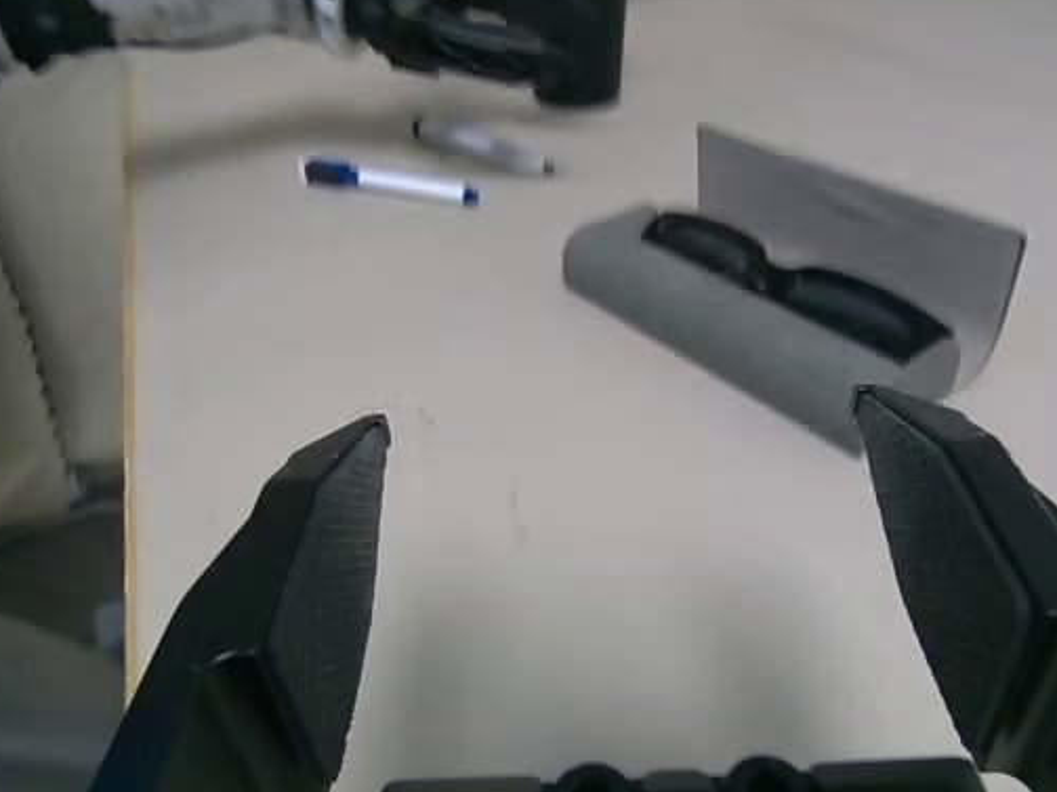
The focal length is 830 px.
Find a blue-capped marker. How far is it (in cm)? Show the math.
Location: (324, 171)
Opposite edges: (302, 169), (477, 193)
Apparent size = √((477 − 302)² + (193 − 169)²) = 177 px
Real size ≈ 8.9 cm
Distance = focal length × real size ÷ apparent size = 830 × 8.9 ÷ 177 = 41.7 cm
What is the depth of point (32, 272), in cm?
102.0
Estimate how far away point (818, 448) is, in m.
0.288
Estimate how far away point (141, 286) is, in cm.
34.5
